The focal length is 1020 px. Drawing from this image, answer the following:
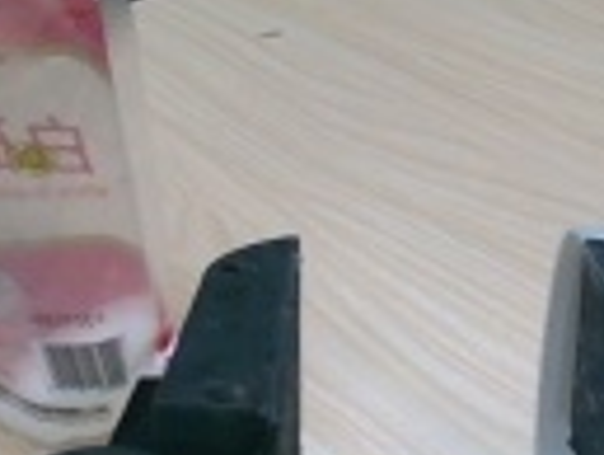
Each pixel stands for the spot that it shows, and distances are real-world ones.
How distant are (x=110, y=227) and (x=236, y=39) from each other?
0.998 ft

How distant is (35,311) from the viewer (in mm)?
325

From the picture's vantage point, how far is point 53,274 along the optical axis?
31.7 cm

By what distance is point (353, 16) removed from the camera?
60.0 centimetres

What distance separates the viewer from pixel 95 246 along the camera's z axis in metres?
0.313

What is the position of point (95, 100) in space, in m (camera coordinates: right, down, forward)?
(-0.056, -0.035, 0.283)

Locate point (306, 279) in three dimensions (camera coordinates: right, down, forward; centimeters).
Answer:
(0.2, 2.1, 41.7)

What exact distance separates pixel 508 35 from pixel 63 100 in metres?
0.336

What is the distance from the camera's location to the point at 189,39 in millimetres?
602

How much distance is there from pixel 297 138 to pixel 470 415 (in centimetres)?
19.9

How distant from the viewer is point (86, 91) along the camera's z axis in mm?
281

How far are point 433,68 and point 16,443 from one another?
291mm

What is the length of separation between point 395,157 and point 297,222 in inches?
2.47

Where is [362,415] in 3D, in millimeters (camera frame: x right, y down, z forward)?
(22, 66, 355)

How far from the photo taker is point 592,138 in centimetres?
47.1

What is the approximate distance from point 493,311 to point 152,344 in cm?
13.3

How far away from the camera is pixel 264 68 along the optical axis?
0.563 m

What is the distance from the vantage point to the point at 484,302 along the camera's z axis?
39.3 centimetres
